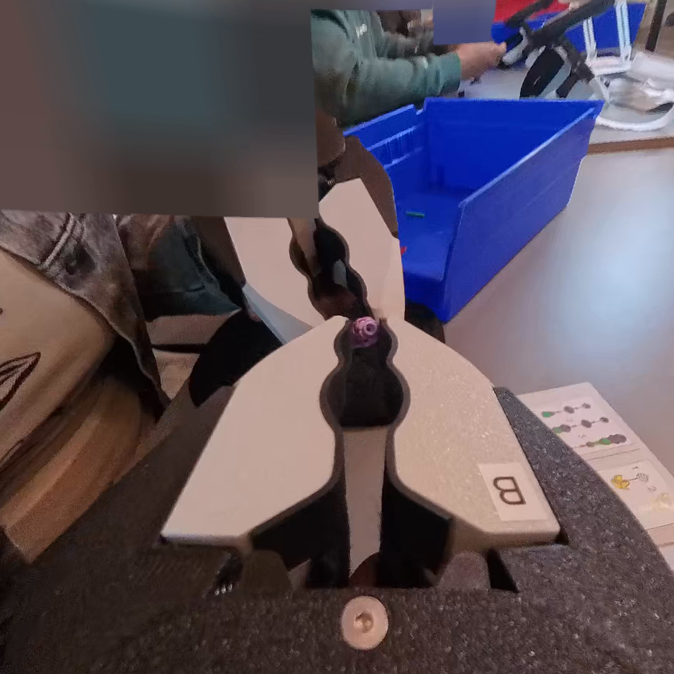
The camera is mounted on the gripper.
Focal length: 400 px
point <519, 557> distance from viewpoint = 0.058m.
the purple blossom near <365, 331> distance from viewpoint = 0.140m.
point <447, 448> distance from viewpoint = 0.077m.
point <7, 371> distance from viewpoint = 0.216m.
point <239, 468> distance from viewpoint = 0.076m.
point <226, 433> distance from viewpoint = 0.084m.
